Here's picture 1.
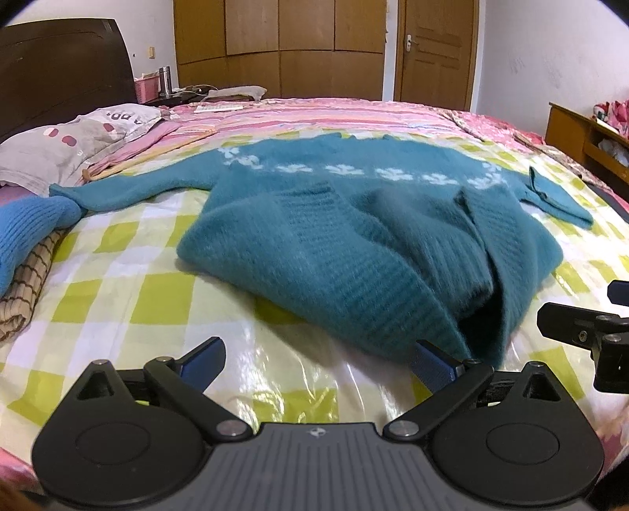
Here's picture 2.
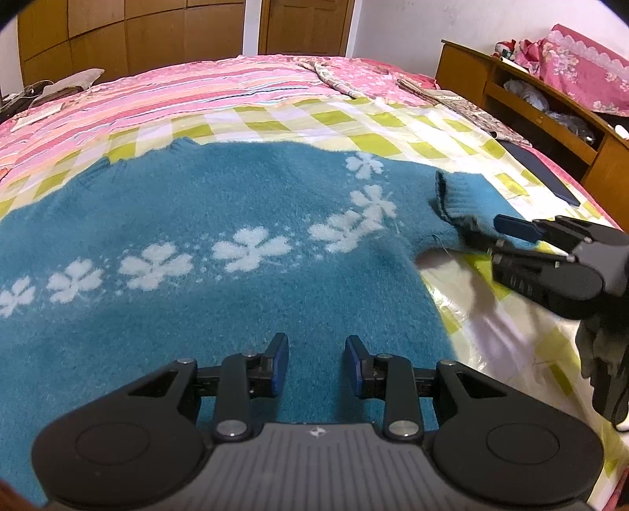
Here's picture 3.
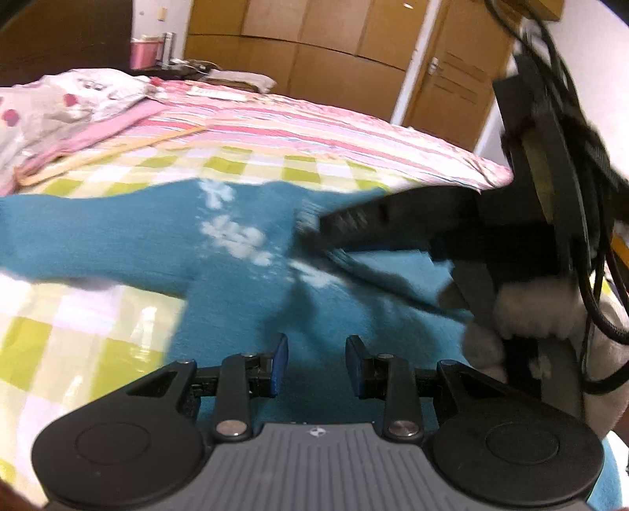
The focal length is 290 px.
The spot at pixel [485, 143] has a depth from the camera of two hundred sixty-three centimetres.
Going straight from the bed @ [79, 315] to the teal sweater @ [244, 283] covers thirteen centimetres.
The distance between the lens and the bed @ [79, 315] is sixteen centimetres.
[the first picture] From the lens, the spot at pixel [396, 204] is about twenty-three centimetres away.
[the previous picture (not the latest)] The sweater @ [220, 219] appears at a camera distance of twenty-three centimetres.
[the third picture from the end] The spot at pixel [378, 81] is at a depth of two hundred four centimetres.
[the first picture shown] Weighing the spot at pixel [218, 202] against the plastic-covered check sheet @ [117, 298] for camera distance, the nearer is the plastic-covered check sheet @ [117, 298].
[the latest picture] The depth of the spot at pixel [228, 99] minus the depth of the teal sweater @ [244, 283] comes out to sixty-three centimetres.
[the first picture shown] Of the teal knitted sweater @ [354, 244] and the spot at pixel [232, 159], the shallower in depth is the teal knitted sweater @ [354, 244].
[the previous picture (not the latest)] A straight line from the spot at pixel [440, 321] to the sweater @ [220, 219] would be nineteen centimetres long.
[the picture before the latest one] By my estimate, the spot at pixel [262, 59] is eighty-six centimetres from the camera.
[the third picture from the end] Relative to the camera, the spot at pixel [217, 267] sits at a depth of twenty-four centimetres.
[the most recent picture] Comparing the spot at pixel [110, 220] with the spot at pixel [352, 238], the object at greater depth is the spot at pixel [110, 220].
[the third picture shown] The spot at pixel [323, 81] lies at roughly one hundred eighty-four centimetres from the camera.
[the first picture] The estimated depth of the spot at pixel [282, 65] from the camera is one hundred ninety centimetres.
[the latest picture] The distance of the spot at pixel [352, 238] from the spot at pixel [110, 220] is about twenty-three centimetres.
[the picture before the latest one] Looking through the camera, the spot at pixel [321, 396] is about fifteen centimetres away.
